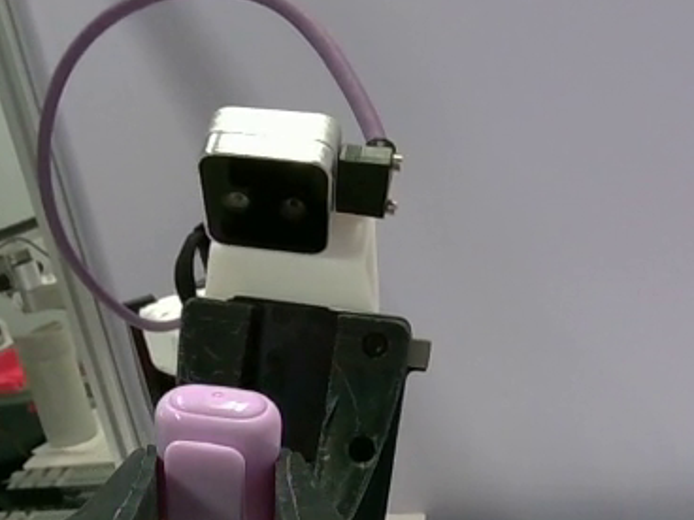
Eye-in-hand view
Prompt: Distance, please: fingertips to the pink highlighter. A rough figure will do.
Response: Close to 0.02 metres.

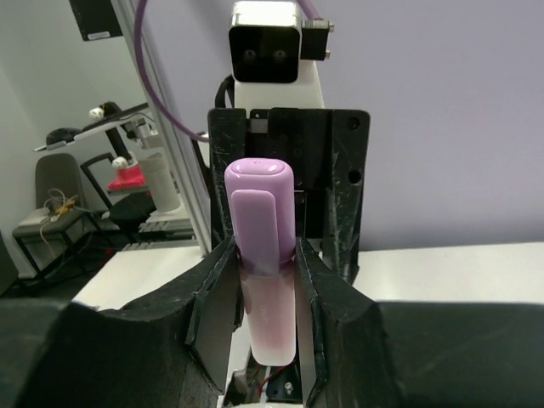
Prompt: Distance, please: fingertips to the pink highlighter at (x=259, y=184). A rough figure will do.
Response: Close to 0.04 metres.

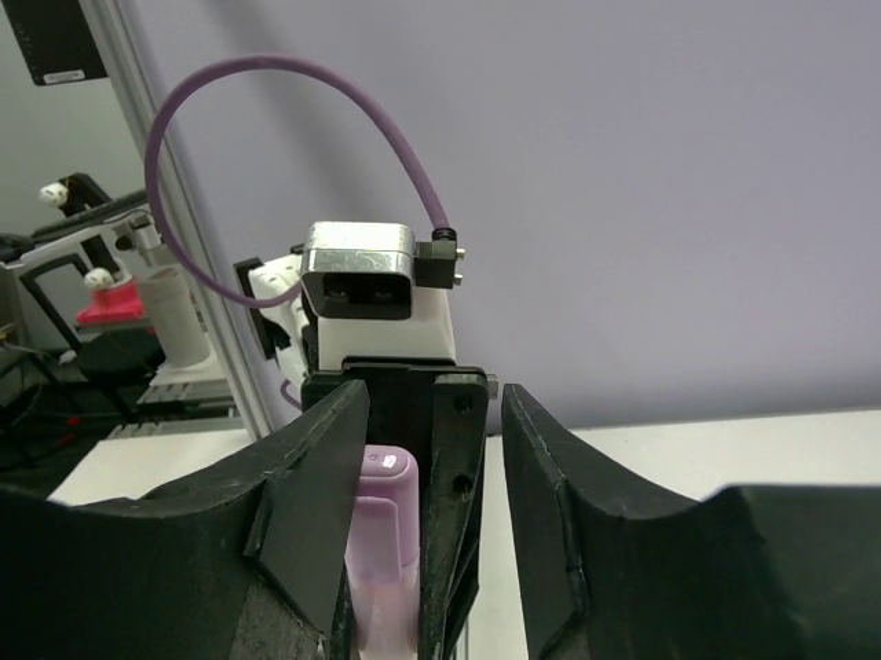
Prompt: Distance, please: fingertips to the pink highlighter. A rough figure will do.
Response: Close to 0.04 metres.

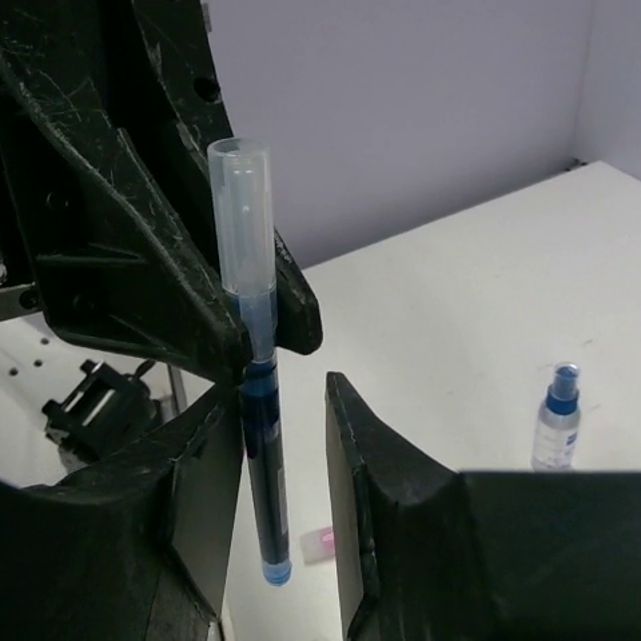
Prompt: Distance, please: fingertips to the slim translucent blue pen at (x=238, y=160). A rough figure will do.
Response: Close to 0.07 metres.

